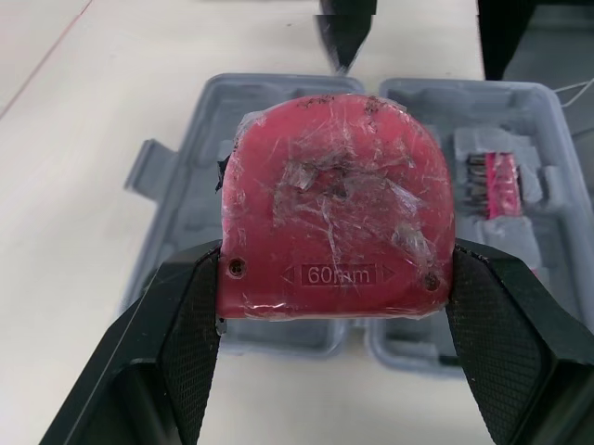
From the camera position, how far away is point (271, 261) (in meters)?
0.087

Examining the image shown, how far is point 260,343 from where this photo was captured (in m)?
0.181

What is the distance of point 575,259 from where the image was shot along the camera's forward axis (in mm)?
197

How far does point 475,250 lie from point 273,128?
5.9 cm

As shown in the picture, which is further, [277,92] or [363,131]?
[277,92]

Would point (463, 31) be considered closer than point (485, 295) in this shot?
No

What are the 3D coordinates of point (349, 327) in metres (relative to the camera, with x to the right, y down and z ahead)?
(0.027, 0.055, 0.186)

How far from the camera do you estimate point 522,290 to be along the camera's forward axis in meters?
0.068

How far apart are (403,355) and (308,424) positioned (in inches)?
2.20

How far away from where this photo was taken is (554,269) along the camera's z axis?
0.649 ft

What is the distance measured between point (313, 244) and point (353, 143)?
2.7 cm

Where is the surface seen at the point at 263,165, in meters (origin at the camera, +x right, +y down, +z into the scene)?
(-0.009, -0.014, 0.092)

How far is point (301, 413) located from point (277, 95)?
0.214m

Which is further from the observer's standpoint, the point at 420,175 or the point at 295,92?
the point at 295,92

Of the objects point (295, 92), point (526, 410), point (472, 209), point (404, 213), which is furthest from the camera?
point (295, 92)

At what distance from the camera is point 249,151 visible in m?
0.093

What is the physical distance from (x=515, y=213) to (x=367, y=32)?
0.424ft

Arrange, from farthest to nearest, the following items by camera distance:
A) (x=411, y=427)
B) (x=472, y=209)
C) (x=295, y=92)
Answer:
(x=295, y=92)
(x=472, y=209)
(x=411, y=427)

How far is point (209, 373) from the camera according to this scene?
3.28 inches

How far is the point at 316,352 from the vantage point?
6.92 inches

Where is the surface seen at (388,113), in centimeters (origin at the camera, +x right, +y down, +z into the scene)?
(2.4, -2.8, 9.3)

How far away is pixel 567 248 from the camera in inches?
7.99
